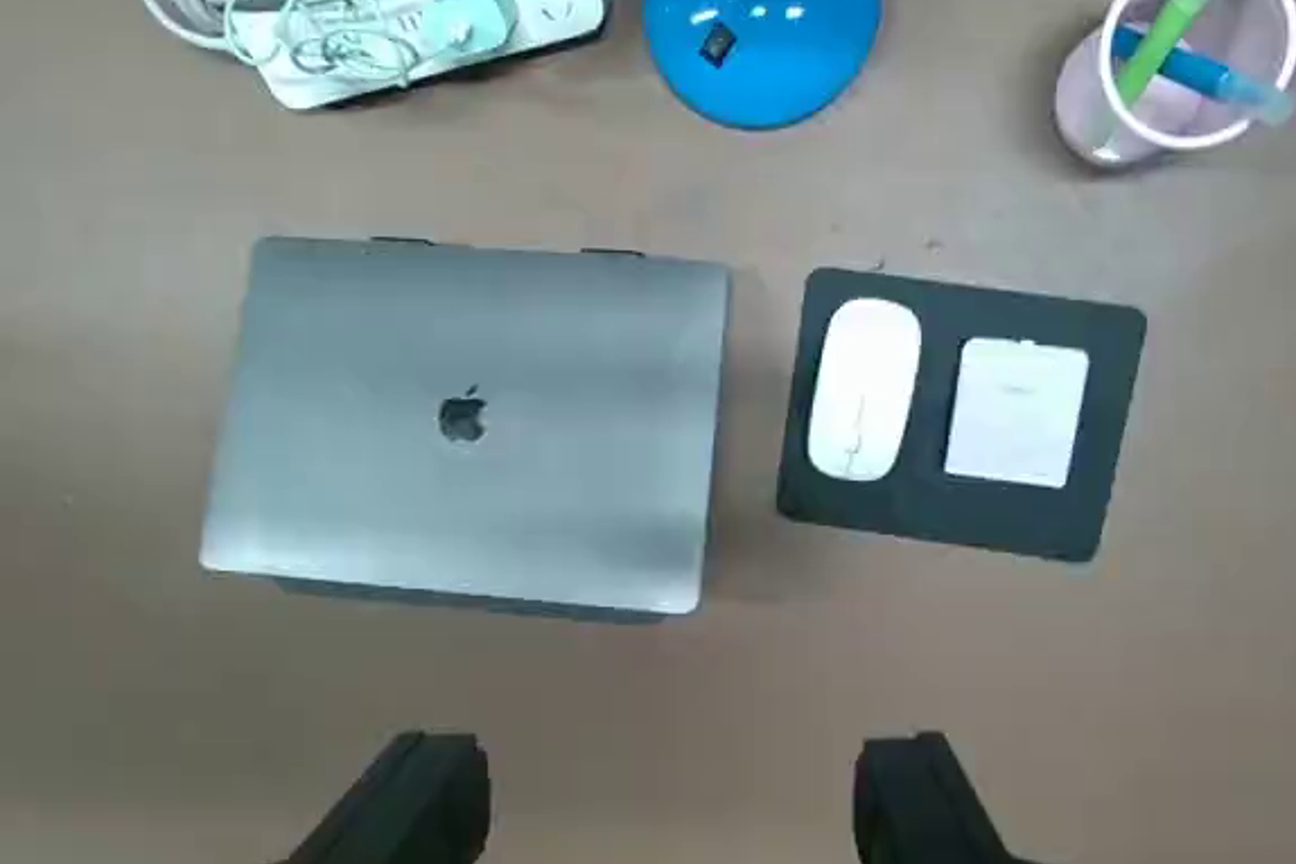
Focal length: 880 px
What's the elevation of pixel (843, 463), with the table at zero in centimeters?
It's 1.8 cm up.
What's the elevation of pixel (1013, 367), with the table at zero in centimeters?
It's 0.0 cm up.
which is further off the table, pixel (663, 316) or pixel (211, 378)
It's pixel (663, 316).
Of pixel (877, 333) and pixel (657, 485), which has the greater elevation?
Pixel (657, 485) is higher.
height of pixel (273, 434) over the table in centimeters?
It's 6.6 cm up.
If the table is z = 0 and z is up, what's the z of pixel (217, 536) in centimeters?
Its height is 8.3 cm.
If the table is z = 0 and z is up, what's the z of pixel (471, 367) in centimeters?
It's 4.8 cm up.
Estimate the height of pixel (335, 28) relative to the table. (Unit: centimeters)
It's 9.5 cm up.
